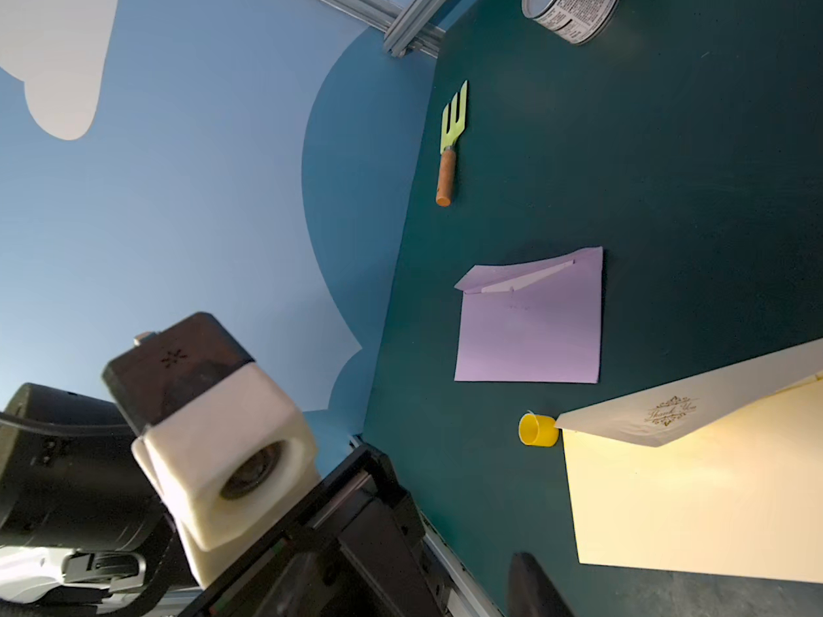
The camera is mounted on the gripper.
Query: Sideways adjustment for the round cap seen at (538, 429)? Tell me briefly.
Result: It's 11.5 cm right.
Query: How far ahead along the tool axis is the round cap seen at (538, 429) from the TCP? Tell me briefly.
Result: Looks like 24.9 cm.
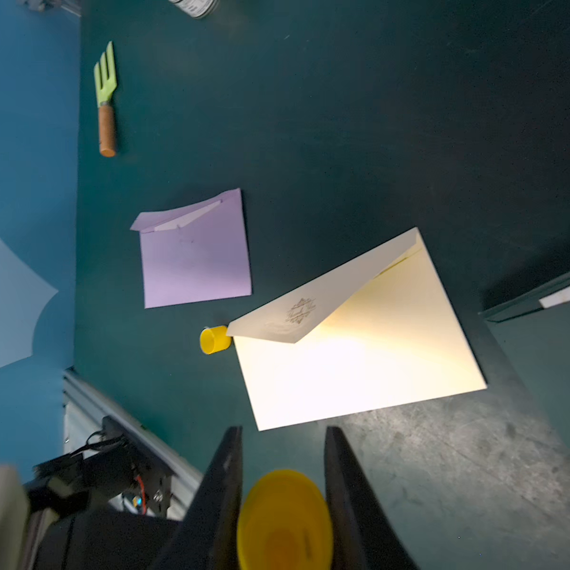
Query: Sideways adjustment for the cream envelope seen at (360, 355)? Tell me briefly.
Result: It's 6.6 cm right.
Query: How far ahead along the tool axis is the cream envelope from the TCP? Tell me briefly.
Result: Looks like 14.6 cm.
